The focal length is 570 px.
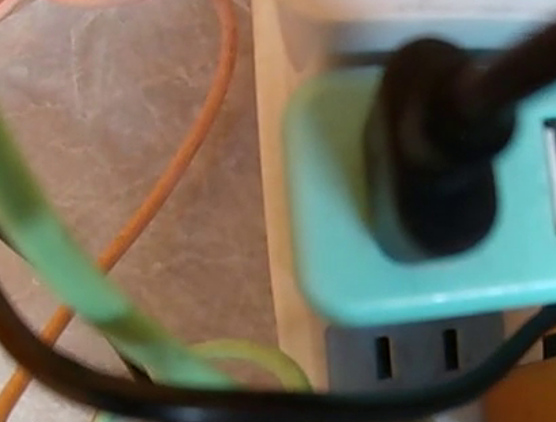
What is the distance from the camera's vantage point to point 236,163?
0.431 ft

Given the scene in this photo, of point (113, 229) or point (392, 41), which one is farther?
point (113, 229)

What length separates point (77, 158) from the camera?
0.135 m

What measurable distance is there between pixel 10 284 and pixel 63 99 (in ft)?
0.160

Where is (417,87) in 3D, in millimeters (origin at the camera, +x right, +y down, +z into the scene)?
(11, -10, 46)

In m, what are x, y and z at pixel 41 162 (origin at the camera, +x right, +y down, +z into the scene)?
(-0.061, -0.014, 0.136)

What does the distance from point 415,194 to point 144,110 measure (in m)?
0.099

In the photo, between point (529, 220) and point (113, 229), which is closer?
point (529, 220)

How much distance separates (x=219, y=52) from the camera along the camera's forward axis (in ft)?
0.432

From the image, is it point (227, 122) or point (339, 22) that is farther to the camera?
point (227, 122)

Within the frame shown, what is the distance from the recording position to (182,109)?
0.435 feet

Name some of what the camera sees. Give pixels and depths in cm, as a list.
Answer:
- strip (350, 352): 9.0 cm

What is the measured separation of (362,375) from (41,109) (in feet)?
0.341

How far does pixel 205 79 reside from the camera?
0.132m

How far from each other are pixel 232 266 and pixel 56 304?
48 mm

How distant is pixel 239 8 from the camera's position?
13.1cm

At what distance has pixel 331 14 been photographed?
0.052 metres

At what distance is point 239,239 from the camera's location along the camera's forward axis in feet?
0.430
